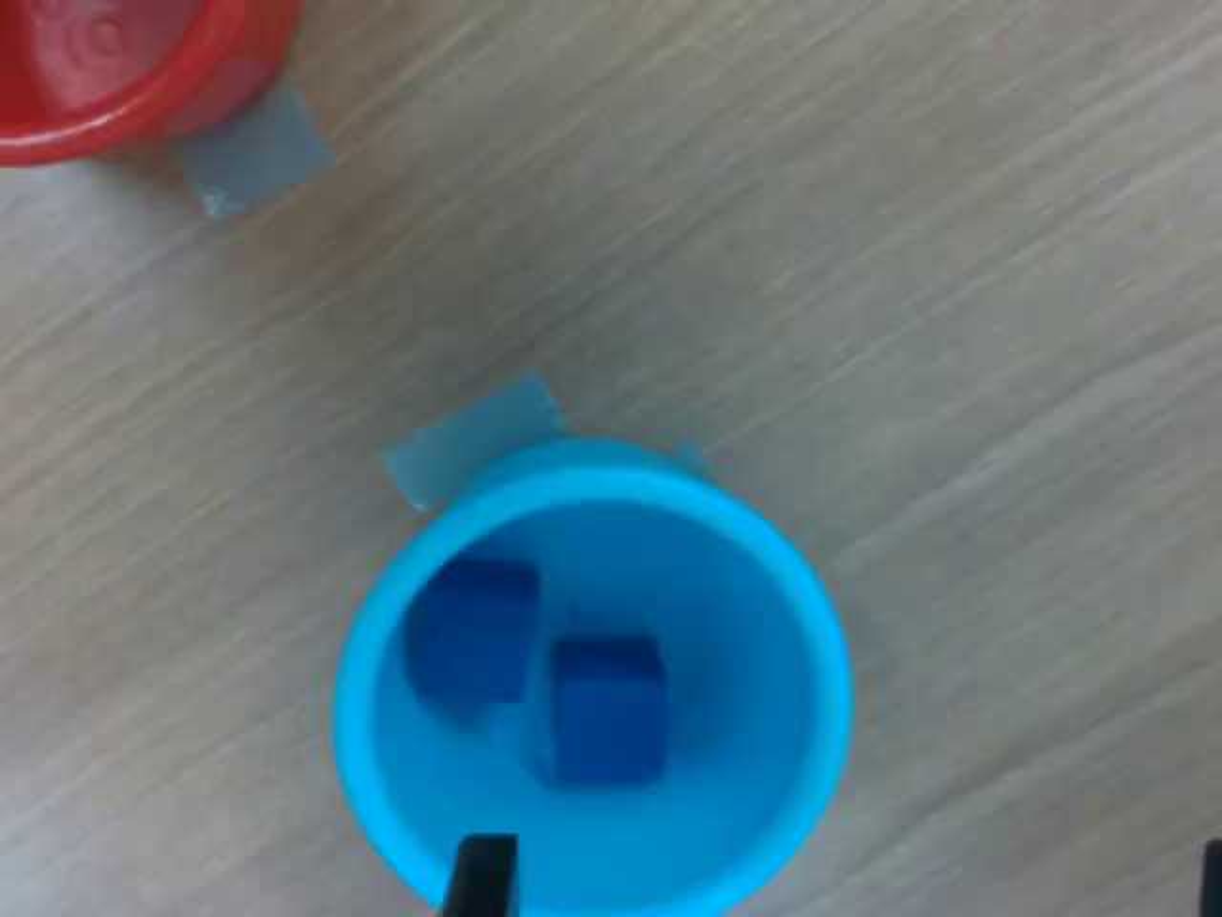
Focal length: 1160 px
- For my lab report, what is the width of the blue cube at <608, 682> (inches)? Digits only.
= 1.0
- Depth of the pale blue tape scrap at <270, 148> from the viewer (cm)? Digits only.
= 26.9
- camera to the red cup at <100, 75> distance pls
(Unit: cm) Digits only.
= 25.7
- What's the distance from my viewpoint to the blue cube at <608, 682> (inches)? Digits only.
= 10.6
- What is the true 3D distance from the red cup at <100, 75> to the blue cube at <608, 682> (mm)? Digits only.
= 175
